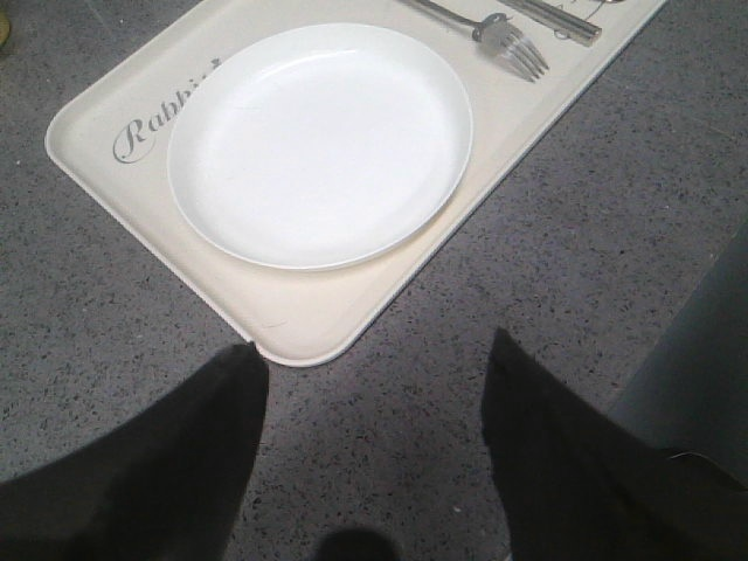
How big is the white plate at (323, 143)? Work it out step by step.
Real span ≈ 18.4 cm
Opposite edges: (175, 195), (466, 98)
Apparent span = √((466 - 175)² + (195 - 98)²) = 307 px
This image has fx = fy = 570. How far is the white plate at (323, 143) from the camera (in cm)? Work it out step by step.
Distance from the camera = focal length · real span / apparent span = 570 · 18.4 / 307 = 34.2 cm
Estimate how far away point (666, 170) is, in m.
0.328
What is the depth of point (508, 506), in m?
0.107
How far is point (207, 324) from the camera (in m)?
0.317
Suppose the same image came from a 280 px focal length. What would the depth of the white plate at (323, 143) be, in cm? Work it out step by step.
Distance from the camera = focal length · real span / apparent span = 280 · 18.4 / 307 = 16.8 cm
